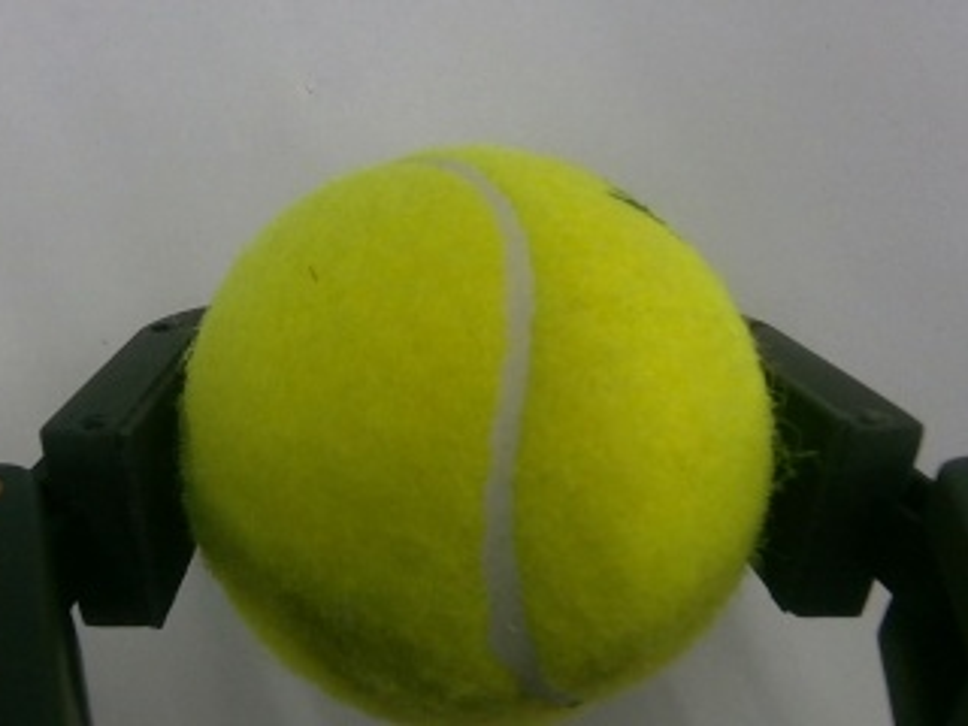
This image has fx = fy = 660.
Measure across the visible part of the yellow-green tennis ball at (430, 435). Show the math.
Physical span ≈ 6.2 cm
Edges: (189, 435), (769, 435)
Span in pixels = 769 − 189 = 580 px
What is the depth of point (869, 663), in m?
0.11
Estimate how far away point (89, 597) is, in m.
0.08
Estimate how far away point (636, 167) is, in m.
0.12
